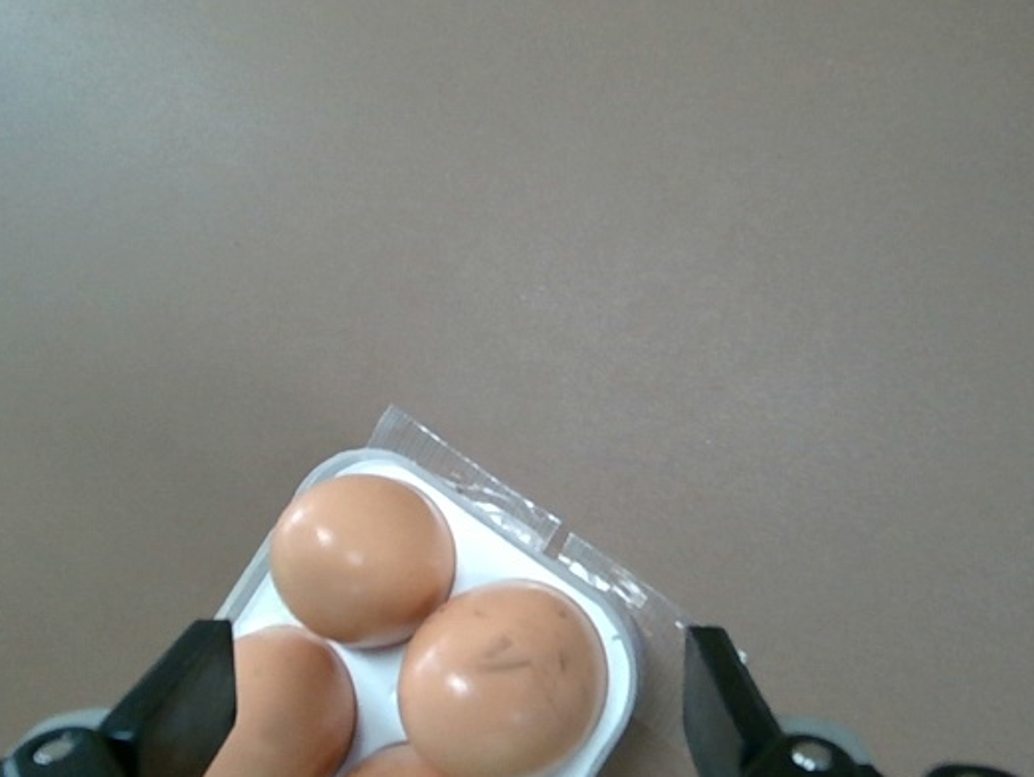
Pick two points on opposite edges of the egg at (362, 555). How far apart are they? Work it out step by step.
Real size ≈ 4.0 cm
Opposite edges: (300, 619), (423, 495)
Apparent size = √((423 - 300)² + (619 - 495)²) = 175 px
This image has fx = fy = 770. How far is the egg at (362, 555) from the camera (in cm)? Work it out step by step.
Depth = focal length · real size / apparent size = 770 · 4.0 / 175 = 17.6 cm
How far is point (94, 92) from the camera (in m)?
0.331
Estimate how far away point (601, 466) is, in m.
0.222
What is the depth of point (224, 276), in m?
0.281
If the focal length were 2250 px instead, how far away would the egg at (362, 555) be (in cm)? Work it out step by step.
Depth = focal length · real size / apparent size = 2250 · 4.0 / 175 = 51.4 cm
